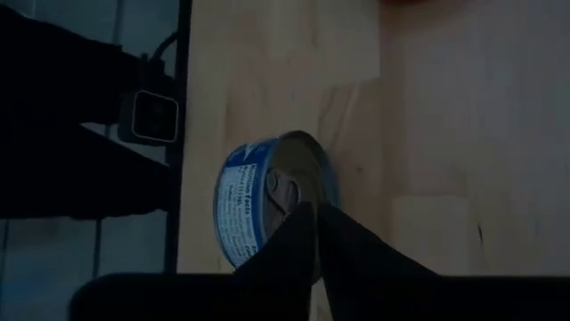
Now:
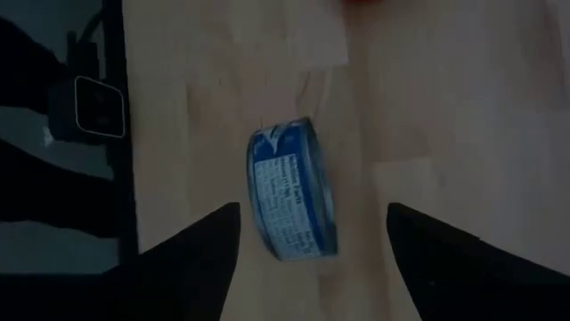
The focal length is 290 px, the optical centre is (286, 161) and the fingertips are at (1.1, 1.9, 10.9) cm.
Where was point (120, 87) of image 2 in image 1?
[178, 98]
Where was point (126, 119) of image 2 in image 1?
[179, 125]
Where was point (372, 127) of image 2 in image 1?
[398, 152]
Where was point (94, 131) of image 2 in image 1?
[149, 136]
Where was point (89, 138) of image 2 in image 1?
[147, 141]
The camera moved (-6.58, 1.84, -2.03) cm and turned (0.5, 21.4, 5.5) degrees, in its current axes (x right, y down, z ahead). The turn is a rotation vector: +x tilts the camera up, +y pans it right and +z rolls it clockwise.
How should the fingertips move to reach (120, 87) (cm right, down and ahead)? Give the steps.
Match in image 1: (178, 98)
Lens distortion: small
Corrected for the turn = (178, 98) rotated by (-0.5, -21.4, -5.5) degrees = (19, 104)
Disparity in x = 19 − 120 = -101 px
Pixels from centre = 19 − 286 = -267 px
Depth = (focal length × move right − pixels from centre × move ahead) ÷ disparity = (290 × (-6.58) − (-267) × (-2.03)) ÷ (-101) = (-1908.2 − 542.01) ÷ (-101) = -2450.21 ÷ (-101) = 24.3 cm
Right of the camera ≈ -14.1 cm
Down from the camera ≈ -6.3 cm
Offset = (right, down, depth) − fingertips = (-14.1, -6.3, 24.3) − (1.1, 1.9, 10.9) = (-15.2, -8.2, 13.4) cm
Between the fingers? no
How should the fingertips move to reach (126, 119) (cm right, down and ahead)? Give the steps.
Match in image 1: (179, 125)
Lens distortion: small
Corrected for the turn = (179, 125) rotated by (-0.5, -21.4, -5.5) degrees = (24, 138)
Disparity in x = 24 − 126 = -102 px
Pixels from centre = 24 − 286 = -262 px
Depth = (focal length × move right − pixels from centre × move ahead) ÷ disparity = (290 × (-6.58) − (-262) × (-2.03)) ÷ (-102) = (-1908.2 − 531.86) ÷ (-102) = -2440.06 ÷ (-102) = 23.9 cm
Right of the camera ≈ -13.4 cm
Down from the camera ≈ -3.6 cm
Offset = (right, down, depth) − fingertips = (-13.4, -3.6, 23.9) − (1.1, 1.9, 10.9) = (-14.5, -5.5, 13.0) cm
Between the fingers? no
